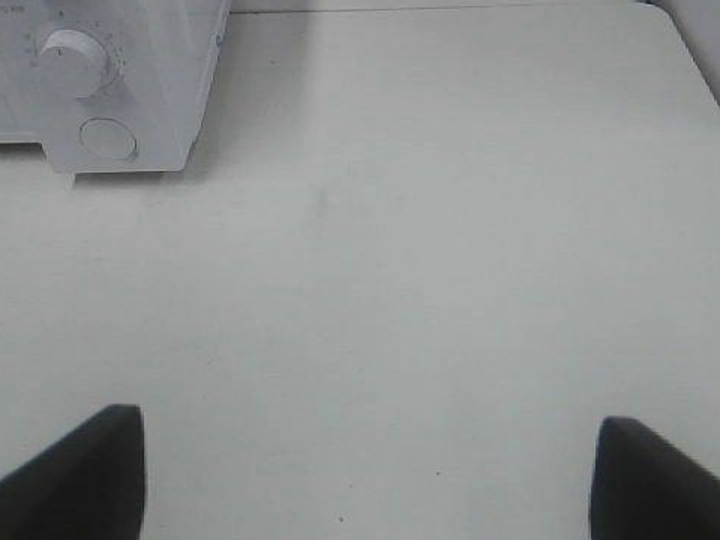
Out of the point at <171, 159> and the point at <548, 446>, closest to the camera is the point at <548, 446>.
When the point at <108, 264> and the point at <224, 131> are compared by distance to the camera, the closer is the point at <108, 264>.
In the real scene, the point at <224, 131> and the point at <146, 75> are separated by 4.4 inches, point to point.
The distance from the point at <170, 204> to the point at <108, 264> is 2.5 inches.
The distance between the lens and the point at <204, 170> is 21.7 inches.
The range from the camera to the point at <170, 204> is 20.8 inches.
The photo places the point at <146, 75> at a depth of 18.6 inches.
